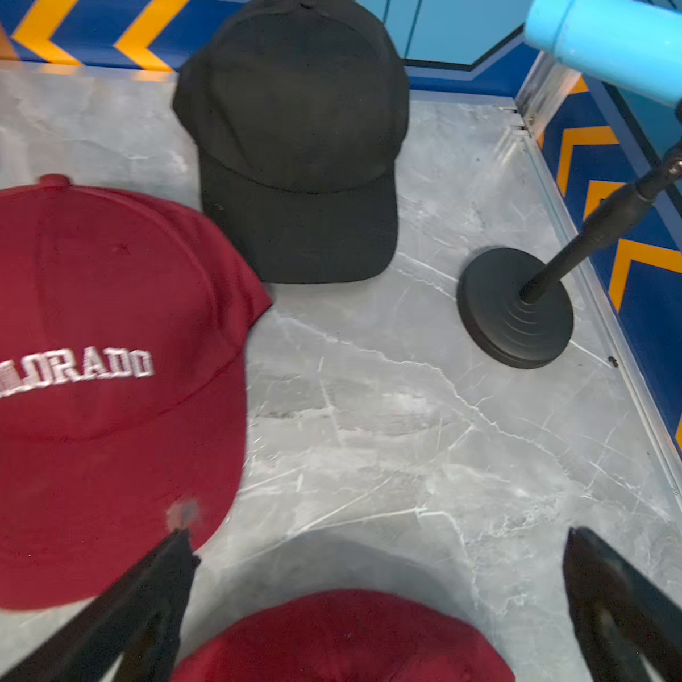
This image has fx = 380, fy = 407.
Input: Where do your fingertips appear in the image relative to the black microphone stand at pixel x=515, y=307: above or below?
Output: Below.
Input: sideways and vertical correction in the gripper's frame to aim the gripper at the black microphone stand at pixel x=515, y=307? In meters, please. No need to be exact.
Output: 0.12 m right and 0.05 m down.
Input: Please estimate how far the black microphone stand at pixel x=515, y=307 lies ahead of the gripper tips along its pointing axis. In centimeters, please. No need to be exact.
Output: Roughly 26 cm.
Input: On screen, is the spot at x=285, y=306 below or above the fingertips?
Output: Above.
